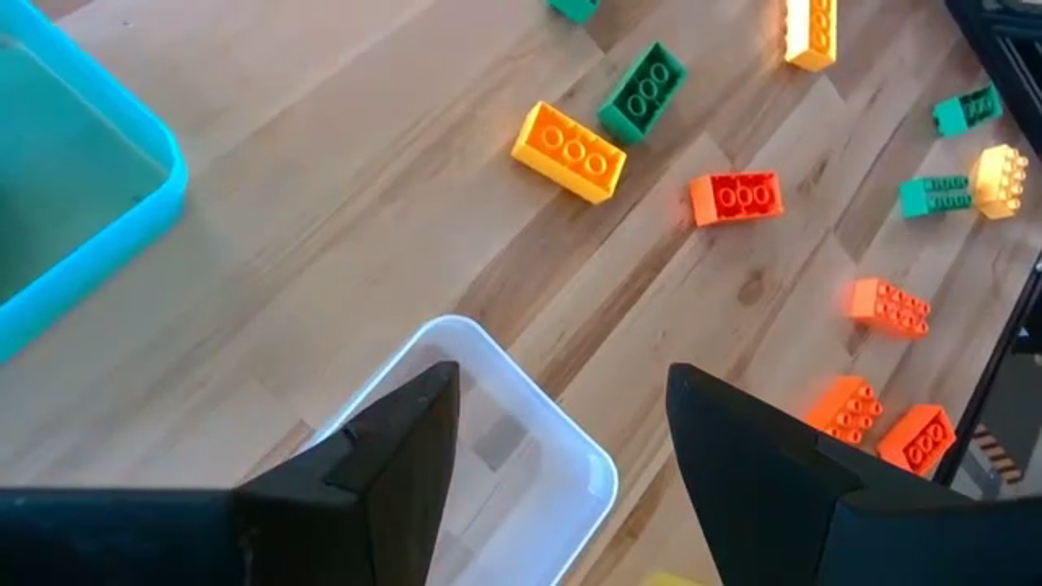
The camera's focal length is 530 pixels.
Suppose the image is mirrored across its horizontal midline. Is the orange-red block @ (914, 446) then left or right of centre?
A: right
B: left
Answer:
A
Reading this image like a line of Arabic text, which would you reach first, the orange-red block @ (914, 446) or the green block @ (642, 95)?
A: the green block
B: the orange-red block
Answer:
B
